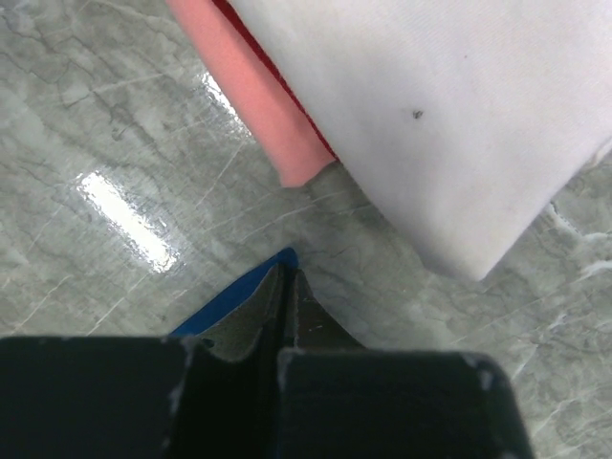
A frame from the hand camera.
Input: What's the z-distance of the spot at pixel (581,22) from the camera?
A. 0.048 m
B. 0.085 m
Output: B.
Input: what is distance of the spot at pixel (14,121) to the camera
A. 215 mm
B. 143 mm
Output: B.
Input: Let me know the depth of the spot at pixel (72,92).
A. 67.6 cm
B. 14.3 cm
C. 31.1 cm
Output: B.
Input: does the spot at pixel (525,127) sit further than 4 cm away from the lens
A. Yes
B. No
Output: A.
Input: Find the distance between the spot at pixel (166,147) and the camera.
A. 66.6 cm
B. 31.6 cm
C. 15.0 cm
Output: C.
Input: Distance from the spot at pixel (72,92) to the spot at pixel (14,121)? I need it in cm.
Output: 2.5 cm
